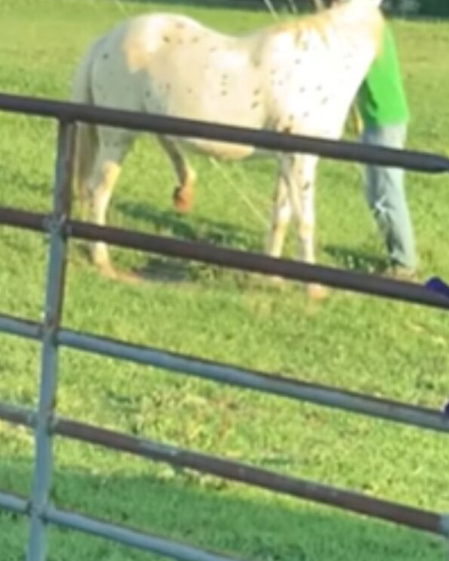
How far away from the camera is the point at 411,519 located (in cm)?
353

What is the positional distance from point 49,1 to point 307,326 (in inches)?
1222

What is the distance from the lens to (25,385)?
286 inches

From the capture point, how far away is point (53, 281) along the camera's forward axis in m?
4.04

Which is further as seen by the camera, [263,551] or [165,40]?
[165,40]

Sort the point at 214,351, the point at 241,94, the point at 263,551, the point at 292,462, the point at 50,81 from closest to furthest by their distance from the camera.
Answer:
the point at 263,551 → the point at 292,462 → the point at 214,351 → the point at 241,94 → the point at 50,81

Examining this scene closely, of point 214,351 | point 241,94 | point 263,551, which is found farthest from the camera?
point 241,94

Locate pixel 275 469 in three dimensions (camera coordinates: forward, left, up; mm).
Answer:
(6113, -160, -592)

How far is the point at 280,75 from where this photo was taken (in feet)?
33.2

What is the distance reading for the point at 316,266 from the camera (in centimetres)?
359

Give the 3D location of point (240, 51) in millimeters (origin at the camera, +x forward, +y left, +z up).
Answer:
(10259, -83, 1207)

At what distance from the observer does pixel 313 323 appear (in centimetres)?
880

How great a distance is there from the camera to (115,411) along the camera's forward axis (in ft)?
22.7

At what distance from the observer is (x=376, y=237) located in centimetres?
1072

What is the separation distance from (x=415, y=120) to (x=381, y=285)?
13554 mm

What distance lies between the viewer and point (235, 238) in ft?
35.0

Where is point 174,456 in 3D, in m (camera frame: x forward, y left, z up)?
(3.88, 0.10, -0.35)

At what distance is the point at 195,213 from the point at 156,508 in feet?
18.6

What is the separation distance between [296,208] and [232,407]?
296 centimetres

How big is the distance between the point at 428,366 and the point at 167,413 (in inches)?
64.6

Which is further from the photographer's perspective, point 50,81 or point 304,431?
point 50,81

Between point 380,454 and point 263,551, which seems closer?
point 263,551

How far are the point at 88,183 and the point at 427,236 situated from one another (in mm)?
1928
